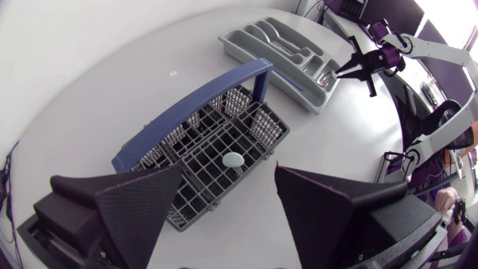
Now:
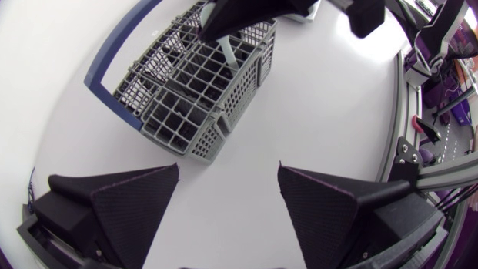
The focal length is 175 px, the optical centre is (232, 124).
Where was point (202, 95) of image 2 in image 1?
[208, 187]
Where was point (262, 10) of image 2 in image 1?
moved
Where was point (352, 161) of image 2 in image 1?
hidden
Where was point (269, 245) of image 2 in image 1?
out of view
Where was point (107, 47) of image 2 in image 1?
[143, 147]
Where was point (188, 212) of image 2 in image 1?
[165, 254]
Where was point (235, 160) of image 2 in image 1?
[215, 226]
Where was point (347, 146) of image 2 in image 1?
hidden
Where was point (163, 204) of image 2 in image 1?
on the gripper
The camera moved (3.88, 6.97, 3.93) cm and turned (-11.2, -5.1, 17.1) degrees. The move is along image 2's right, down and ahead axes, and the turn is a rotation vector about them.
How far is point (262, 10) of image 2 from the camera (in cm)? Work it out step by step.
Match in image 1: it moved, so can't triangulate
Depth by eye ≈ 9.1 cm
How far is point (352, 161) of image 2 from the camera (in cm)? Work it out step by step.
Match in image 1: hidden, so can't triangulate
Depth by eye ≈ 24.9 cm
